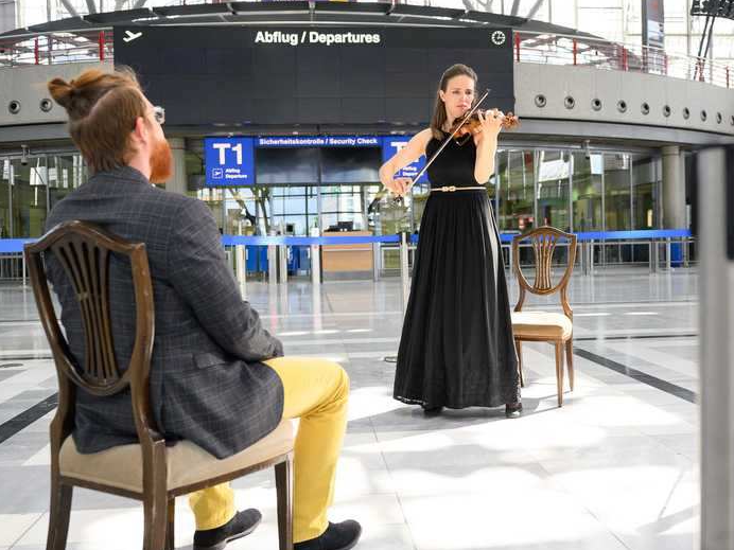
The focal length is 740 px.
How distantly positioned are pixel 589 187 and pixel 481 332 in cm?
1668

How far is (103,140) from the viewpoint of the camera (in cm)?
154

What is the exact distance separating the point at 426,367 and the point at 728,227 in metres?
2.82

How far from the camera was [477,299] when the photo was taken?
3.48 metres

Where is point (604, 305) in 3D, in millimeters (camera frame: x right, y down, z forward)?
(2840, 368, 8820)

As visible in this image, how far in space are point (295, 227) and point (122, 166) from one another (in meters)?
15.7

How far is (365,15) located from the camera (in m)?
16.3

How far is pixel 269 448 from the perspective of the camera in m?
1.69

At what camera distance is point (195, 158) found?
53.9ft

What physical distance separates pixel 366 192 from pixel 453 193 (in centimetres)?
1343

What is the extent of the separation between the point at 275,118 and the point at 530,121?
6.51 m

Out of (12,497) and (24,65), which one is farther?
(24,65)

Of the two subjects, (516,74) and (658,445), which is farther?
(516,74)

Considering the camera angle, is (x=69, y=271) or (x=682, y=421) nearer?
(x=69, y=271)

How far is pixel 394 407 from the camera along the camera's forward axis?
3846 mm

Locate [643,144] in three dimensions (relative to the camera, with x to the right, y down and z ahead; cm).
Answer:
(697, -329, 1858)

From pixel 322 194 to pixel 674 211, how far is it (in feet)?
30.0

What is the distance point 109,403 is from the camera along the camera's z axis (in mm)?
1555

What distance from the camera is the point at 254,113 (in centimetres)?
1220

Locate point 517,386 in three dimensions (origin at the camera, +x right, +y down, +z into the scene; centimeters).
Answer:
(72, 53, 353)

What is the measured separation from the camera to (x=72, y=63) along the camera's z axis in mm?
15047

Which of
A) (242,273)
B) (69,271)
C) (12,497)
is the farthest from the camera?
(242,273)

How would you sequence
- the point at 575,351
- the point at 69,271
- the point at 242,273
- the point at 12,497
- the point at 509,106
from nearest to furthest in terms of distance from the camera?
1. the point at 69,271
2. the point at 12,497
3. the point at 575,351
4. the point at 242,273
5. the point at 509,106
